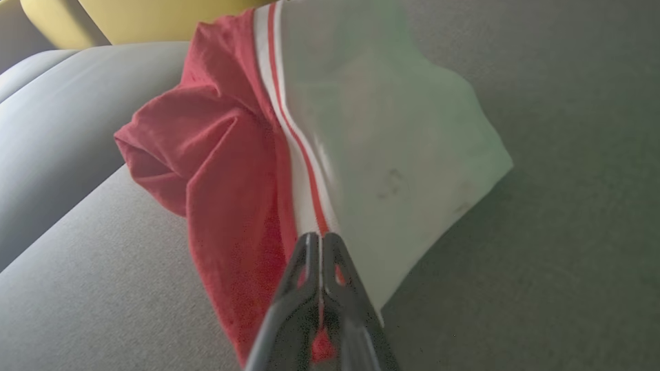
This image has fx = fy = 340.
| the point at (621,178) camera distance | 15.5 cm |
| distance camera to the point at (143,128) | 19.0 cm |
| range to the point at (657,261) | 13.0 cm |
